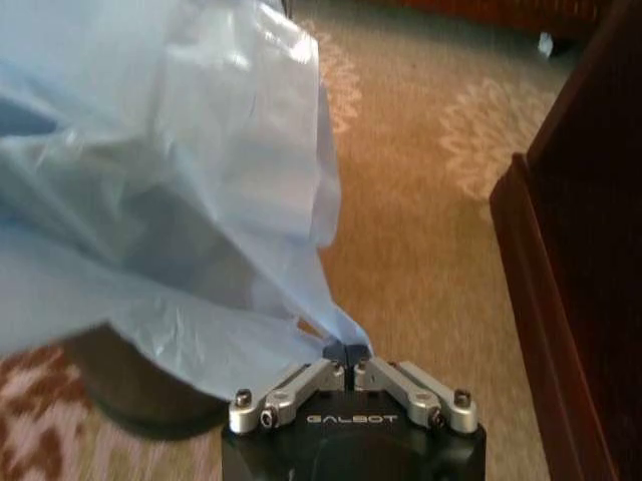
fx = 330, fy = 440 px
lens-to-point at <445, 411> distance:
12.0 centimetres
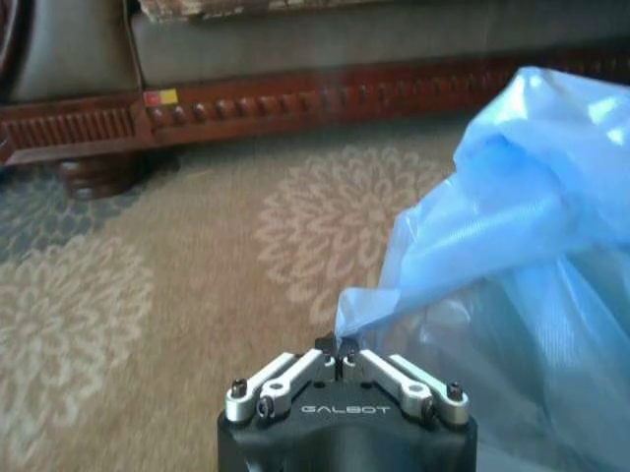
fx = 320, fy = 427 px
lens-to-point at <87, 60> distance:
53.2 centimetres
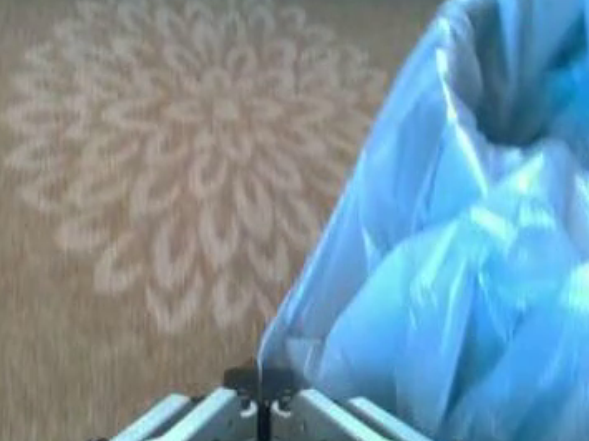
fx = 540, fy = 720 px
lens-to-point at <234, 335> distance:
42.4 centimetres
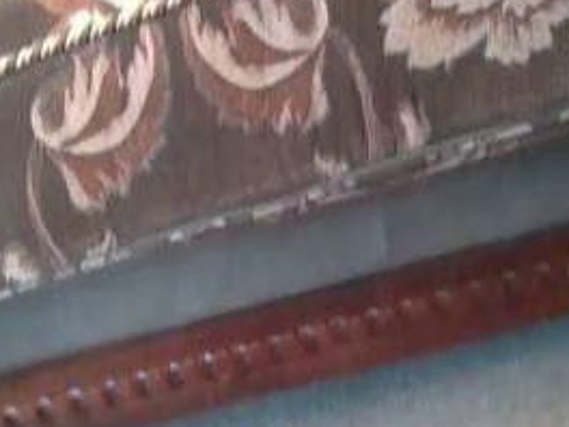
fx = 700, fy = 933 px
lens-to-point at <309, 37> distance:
66.1 centimetres
